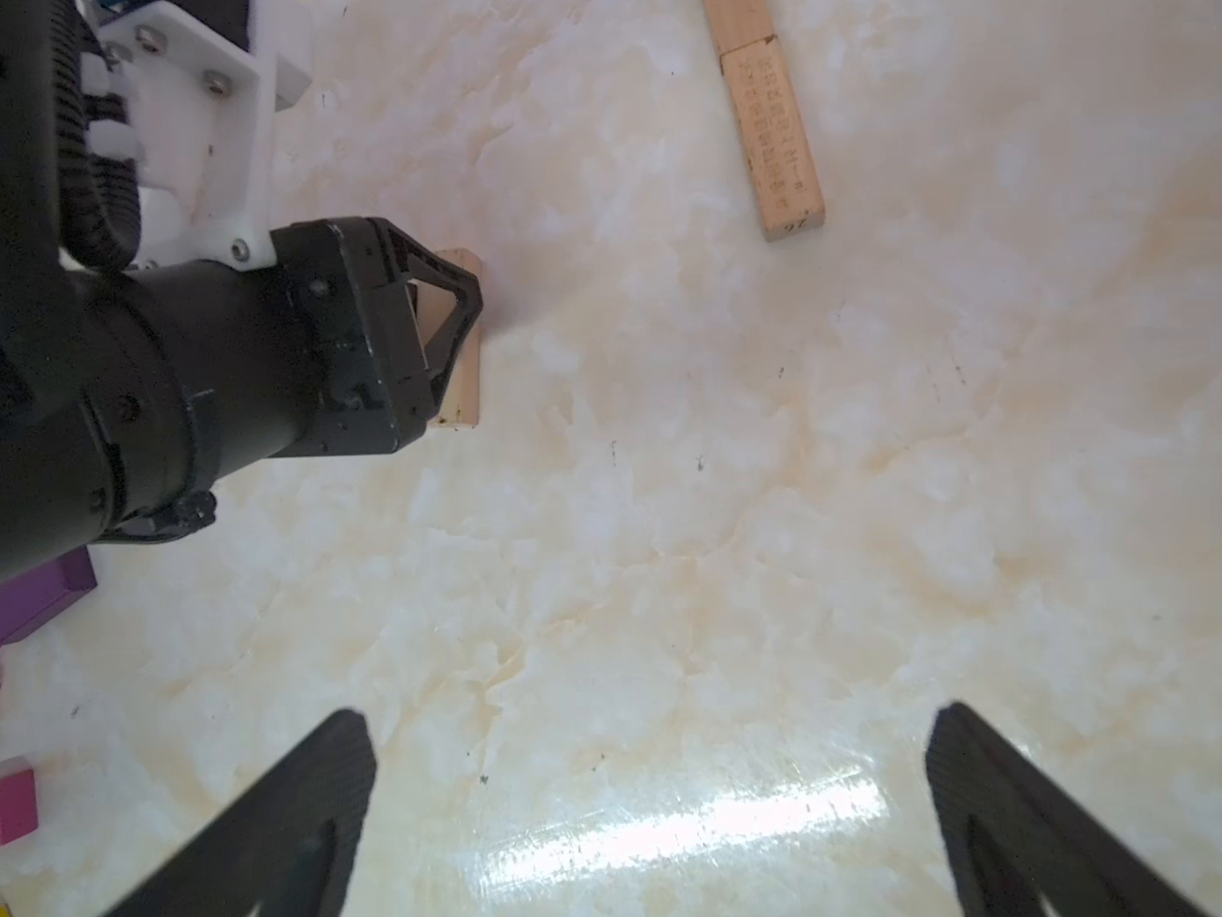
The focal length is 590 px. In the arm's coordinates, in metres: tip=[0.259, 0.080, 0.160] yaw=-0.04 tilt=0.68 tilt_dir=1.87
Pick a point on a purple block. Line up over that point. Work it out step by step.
Purple block: at (33, 595)
Going straight down, the gripper lands at: (739, 608)
Gap right in the picture ≈ -0.366 m
Gap up in the picture ≈ -0.009 m (measured parallel to the ground, though from here the point appears above the landing spot)
Picture right, in the arm's axes = (cos(yaw), sin(yaw)) = (cos(-0.04), sin(-0.04)) = (0.999, -0.040)
Picture up, in the arm's axes = (-sin(yaw), cos(yaw)) = (0.040, 0.999)
Move = gap right · picture right + gap up · picture up = -0.366 · (0.999, -0.040) + (-0.009) · (0.040, 0.999) = (-0.366, 0.006) m
Goal = tip + move = (0.259, 0.080) + (-0.366, 0.006) = (-0.107, 0.086) m
Distance to move = √((-0.366)² + 0.006²) = 0.366 m
Already lined up (within 0.02 m)? 0.366 ≥ 0.02, so no
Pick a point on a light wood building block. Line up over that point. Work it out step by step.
Light wood building block: at (467, 390)
Going straight down, the gripper lands at: (739, 608)
Gap right in the picture ≈ -0.122 m
Gap up in the picture ≈ 0.085 m
Picture right, in the arm's axes = (cos(yaw), sin(yaw)) = (cos(-0.04), sin(-0.04)) = (0.999, -0.040)
Picture up, in the arm's axes = (-sin(yaw), cos(yaw)) = (0.040, 0.999)
Move = gap right · picture right + gap up · picture up = -0.122 · (0.999, -0.040) + 0.085 · (0.040, 0.999) = (-0.118, 0.090) m
Goal = tip + move = (0.259, 0.080) + (-0.118, 0.090) = (0.141, 0.170) m
Distance to move = √((-0.118)² + 0.090²) = 0.148 m
Already lined up (within 0.02 m)? 0.148 ≥ 0.02, so no
